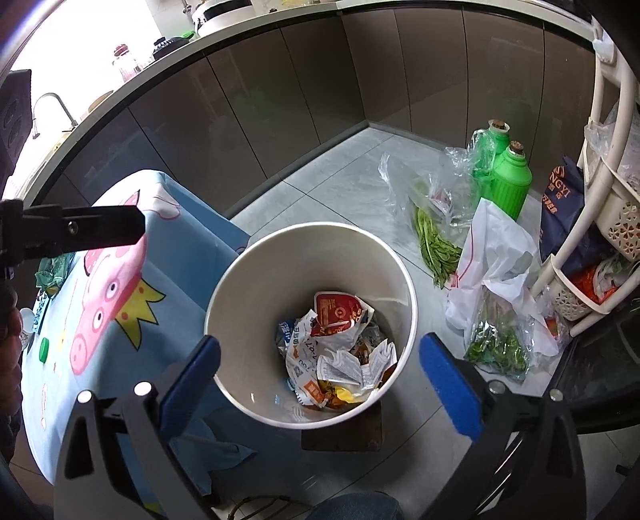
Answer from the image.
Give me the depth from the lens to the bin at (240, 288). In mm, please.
264
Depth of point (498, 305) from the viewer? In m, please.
0.523
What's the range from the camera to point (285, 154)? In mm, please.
1086
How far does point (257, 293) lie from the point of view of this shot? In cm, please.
28.7
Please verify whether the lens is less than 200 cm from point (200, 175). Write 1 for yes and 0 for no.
1
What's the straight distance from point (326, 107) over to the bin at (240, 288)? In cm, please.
113.8
